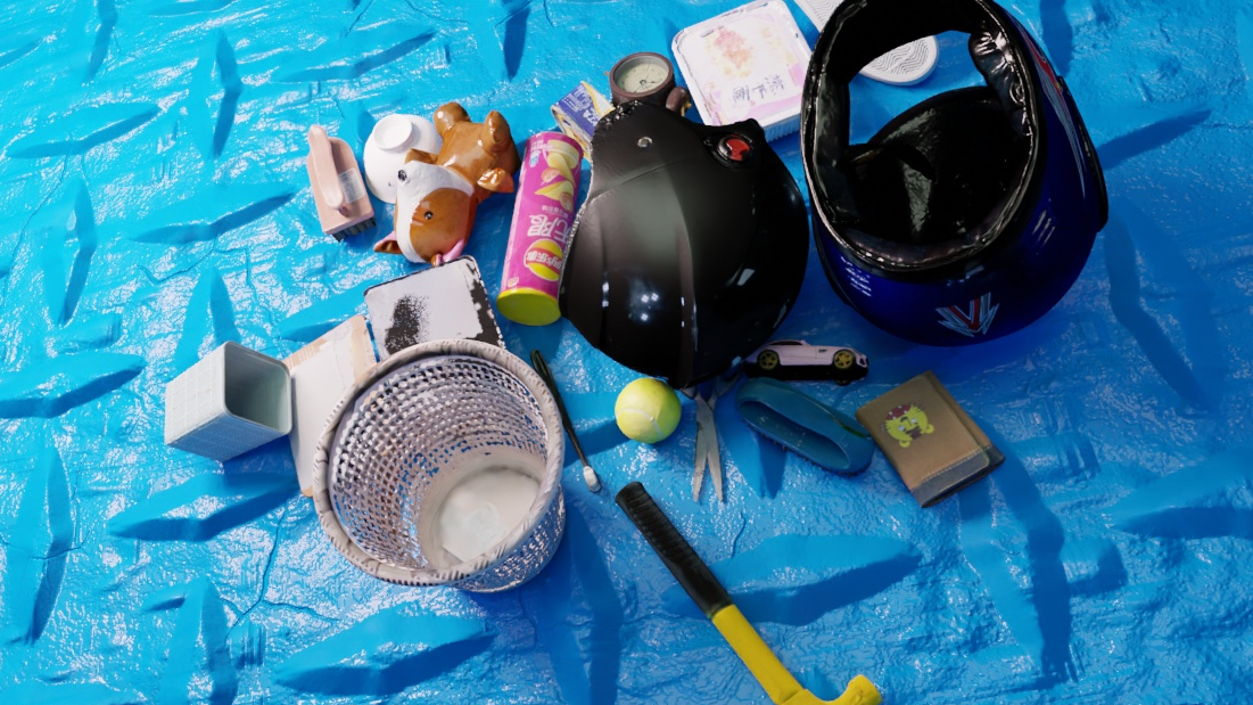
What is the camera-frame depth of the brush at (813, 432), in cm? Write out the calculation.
Opposite edges: (738, 389), (871, 461)
Real size parallel to the image plane: about 14.3 cm
Size in pixels = sqrt((871 - 738)^2 + (461 - 389)^2) = 151 px
Focal length: about 1040 px
Distance from the camera = focal length * real size / size in pixels = 1040 * 14.3 / 151 = 98.5 cm
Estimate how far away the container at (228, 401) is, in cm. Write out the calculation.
Opposite edges: (165, 401), (292, 401)
Real size parallel to the image plane: about 13.7 cm
Size in pixels = 292 - 165 = 127 px
Distance from the camera = focal length * real size / size in pixels = 1040 * 13.7 / 127 = 112.2 cm
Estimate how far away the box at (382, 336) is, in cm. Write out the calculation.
Opposite edges: (290, 443), (487, 293)
Real size parallel to the image plane: about 26.4 cm
Size in pixels = sqrt((487 - 290)^2 + (443 - 293)^2) = 248 px
Distance from the camera = focal length * real size / size in pixels = 1040 * 26.4 / 248 = 110.7 cm
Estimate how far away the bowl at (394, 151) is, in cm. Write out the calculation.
Opposite edges: (433, 122), (371, 193)
Real size parallel to the image plane: about 11.2 cm
Size in pixels = sqrt((433 - 371)^2 + (193 - 122)^2) = 94 px
Distance from the camera = focal length * real size / size in pixels = 1040 * 11.2 / 94 = 123.9 cm
